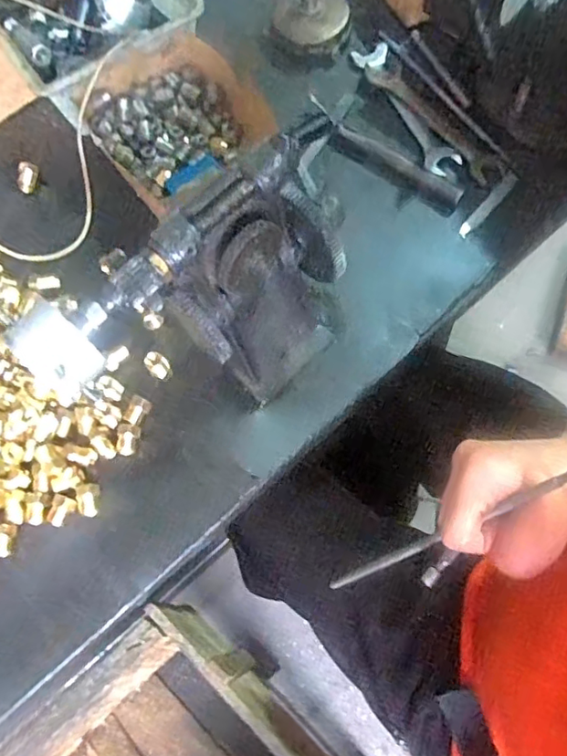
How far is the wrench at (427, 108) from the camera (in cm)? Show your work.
Edges: (358, 42), (491, 187)
Actual span across the line of sight ≈ 18.6 cm
Span in the image = sqrt((491 - 358)^2 + (187 - 42)^2) = 197 px
Focal length ≈ 580 px
Distance from the camera = focal length * actual span / span in the image = 580 * 18.6 / 197 = 54.8 cm
